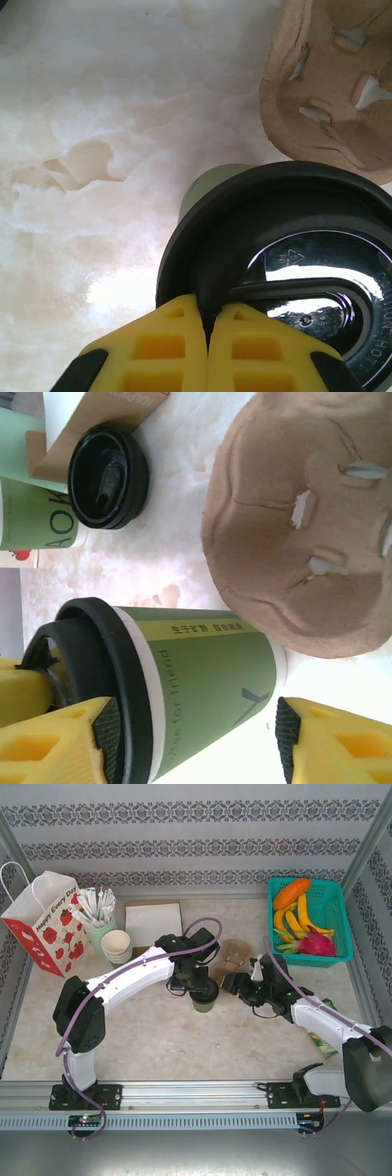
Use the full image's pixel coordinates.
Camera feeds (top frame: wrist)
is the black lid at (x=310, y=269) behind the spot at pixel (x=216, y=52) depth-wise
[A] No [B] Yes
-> A
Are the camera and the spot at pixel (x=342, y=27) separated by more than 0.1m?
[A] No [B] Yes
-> B
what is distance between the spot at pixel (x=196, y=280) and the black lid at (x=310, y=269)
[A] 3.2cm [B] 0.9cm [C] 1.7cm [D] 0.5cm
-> A
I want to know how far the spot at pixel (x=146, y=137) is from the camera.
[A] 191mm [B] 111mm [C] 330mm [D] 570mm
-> A
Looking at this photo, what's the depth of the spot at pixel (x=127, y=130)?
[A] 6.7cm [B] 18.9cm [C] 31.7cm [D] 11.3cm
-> B
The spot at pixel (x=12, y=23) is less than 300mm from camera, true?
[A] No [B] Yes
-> B
